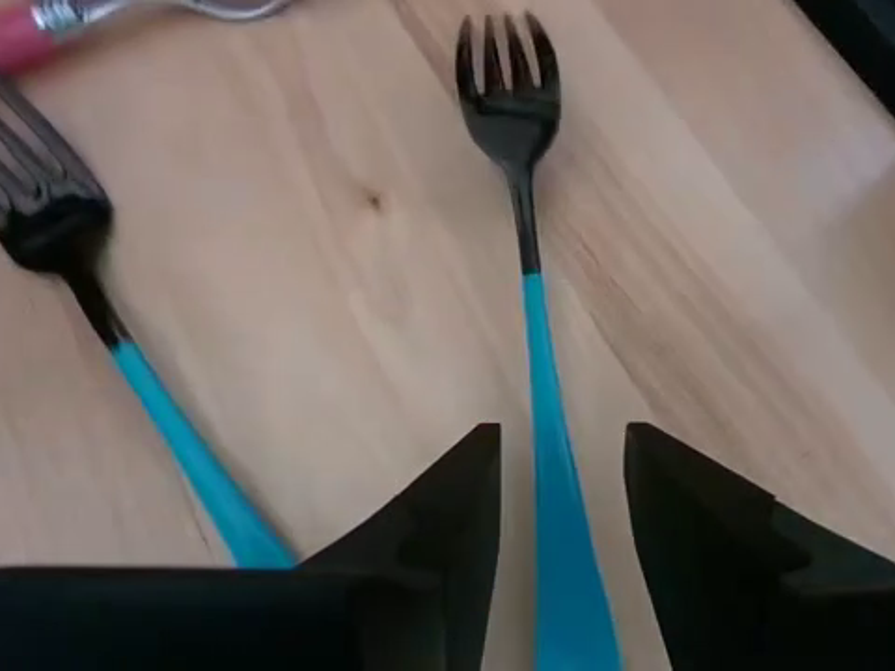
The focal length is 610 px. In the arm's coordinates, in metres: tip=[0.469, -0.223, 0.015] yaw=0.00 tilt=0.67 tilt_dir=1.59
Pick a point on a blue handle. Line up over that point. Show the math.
Blue handle: at (258, 547)
Spot straight below the gripper: (556, 457)
Offset right in the image ≈ -0.059 m
Offset up in the image ≈ -0.017 m
Image right, in the arm's axes = (cos(yaw), sin(yaw)) = (cos(0.00), sin(0.00)) = (1.000, 0.000)
Image up, in the arm's axes = (-sin(yaw), cos(yaw)) = (0.000, 1.000)
Move = offset right × image right + offset up × image up = -0.059 × (1.000, 0.000) + (-0.017) × (0.000, 1.000) = (-0.059, -0.017) m
New position = tip + move = (0.469, -0.223) + (-0.059, -0.017) = (0.410, -0.240) m
Length of the move = √((-0.059)² + (-0.017)²) = 0.061 m
Lined up before moving (within 0.02 m)? 0.061 ≥ 0.02, so no
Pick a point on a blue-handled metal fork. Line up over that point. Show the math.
Blue-handled metal fork: at (28, 187)
Spot straight below the gripper: (556, 457)
Offset right in the image ≈ -0.123 m
Offset up in the image ≈ 0.062 m
Image right, in the arm's axes = (cos(yaw), sin(yaw)) = (cos(0.00), sin(0.00)) = (1.000, 0.000)
Image up, in the arm's axes = (-sin(yaw), cos(yaw)) = (0.000, 1.000)
Move = offset right × image right + offset up × image up = -0.123 × (1.000, 0.000) + 0.062 × (0.000, 1.000) = (-0.123, 0.062) m
New position = tip + move = (0.469, -0.223) + (-0.123, 0.062) = (0.346, -0.161) m
Length of the move = √((-0.123)² + 0.062²) = 0.138 m
Lined up before moving (within 0.02 m)? 0.138 ≥ 0.02, so no
